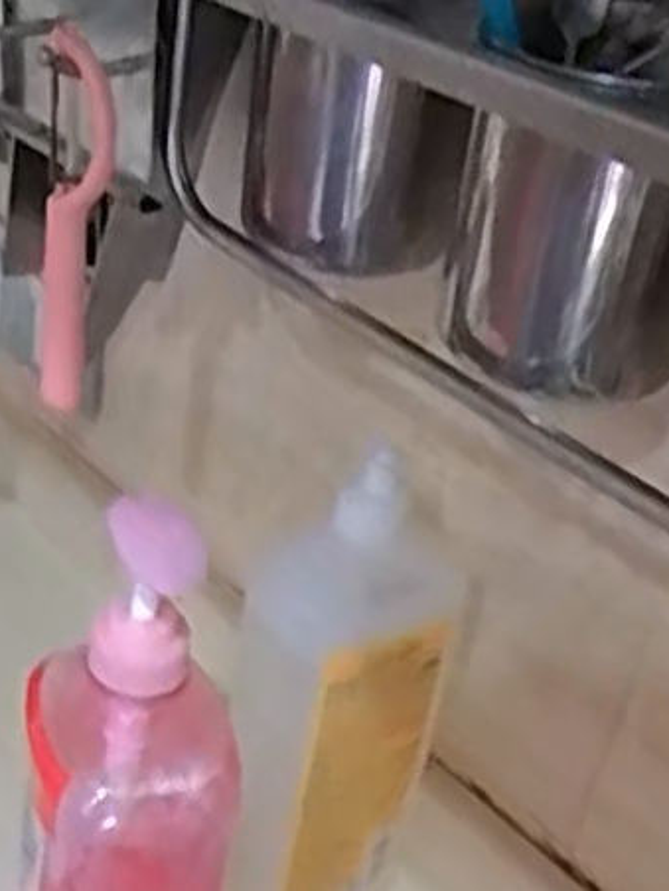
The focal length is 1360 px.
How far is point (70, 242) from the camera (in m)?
0.521
